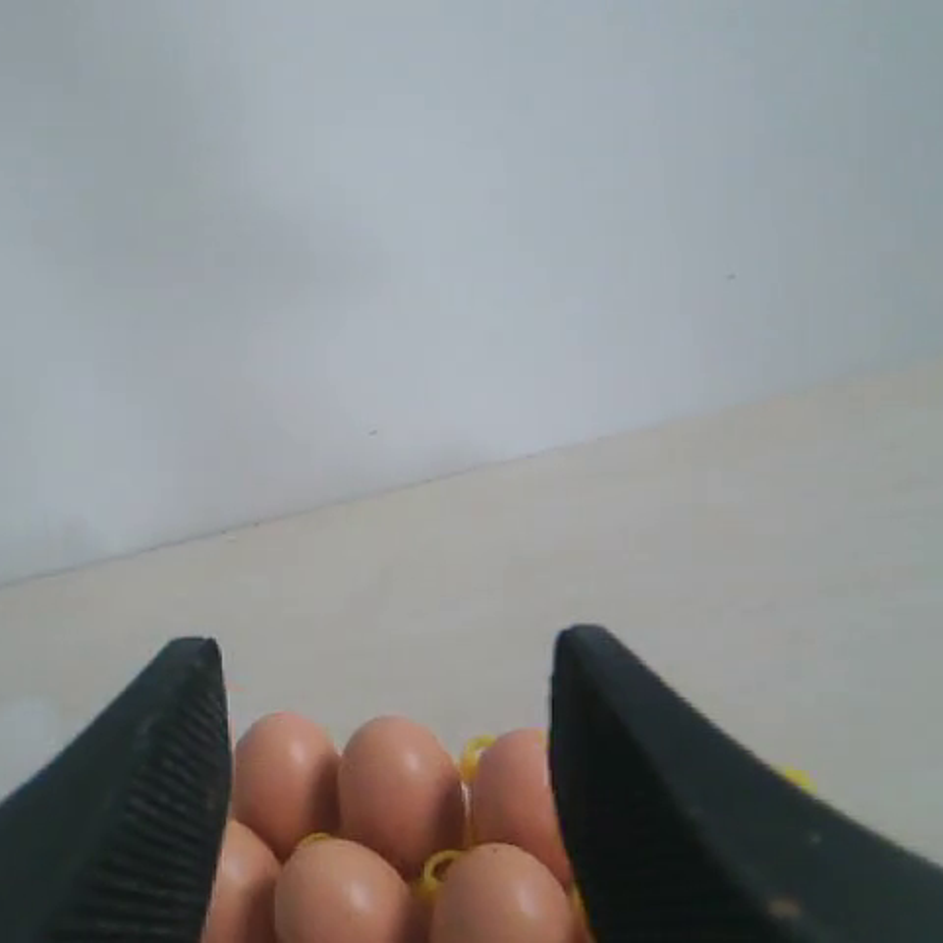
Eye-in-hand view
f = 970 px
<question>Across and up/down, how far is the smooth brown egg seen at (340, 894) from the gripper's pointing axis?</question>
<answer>1.0 centimeters to the left / 14.9 centimeters down</answer>
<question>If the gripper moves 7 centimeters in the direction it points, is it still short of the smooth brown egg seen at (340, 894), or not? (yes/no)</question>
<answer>yes</answer>
